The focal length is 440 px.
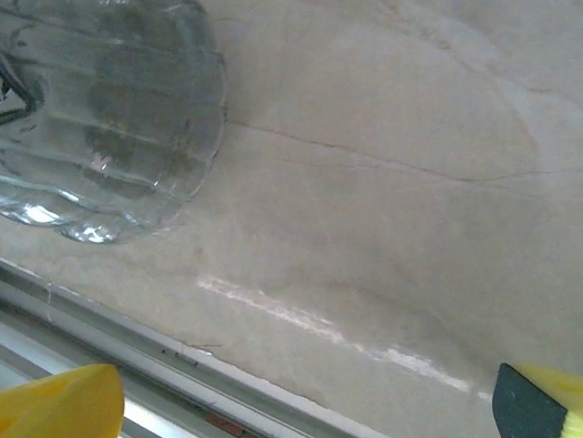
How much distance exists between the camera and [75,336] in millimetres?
208

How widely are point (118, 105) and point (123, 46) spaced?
19mm

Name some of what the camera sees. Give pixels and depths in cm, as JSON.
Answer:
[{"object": "metal rail", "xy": [175, 398], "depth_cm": 18.4}]

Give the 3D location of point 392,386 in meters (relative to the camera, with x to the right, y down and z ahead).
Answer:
(0.035, 0.058, 0.148)

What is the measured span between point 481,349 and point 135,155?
123 mm

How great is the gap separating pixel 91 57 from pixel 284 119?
0.07 meters

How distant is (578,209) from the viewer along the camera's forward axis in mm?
125

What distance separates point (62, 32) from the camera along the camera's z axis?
0.356 feet

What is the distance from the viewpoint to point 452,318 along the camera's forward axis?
0.14 metres

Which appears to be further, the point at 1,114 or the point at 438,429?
the point at 438,429

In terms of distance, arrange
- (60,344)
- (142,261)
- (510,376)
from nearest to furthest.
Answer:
(510,376)
(142,261)
(60,344)

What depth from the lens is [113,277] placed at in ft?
0.65

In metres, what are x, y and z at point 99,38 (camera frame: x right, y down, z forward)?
(-0.052, -0.049, 0.118)

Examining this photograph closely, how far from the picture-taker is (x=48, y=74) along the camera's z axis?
10.2cm

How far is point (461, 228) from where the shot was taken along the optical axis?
0.14 m

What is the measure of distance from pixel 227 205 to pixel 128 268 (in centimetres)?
5.9

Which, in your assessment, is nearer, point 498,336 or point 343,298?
point 498,336

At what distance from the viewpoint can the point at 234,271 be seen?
0.17 m
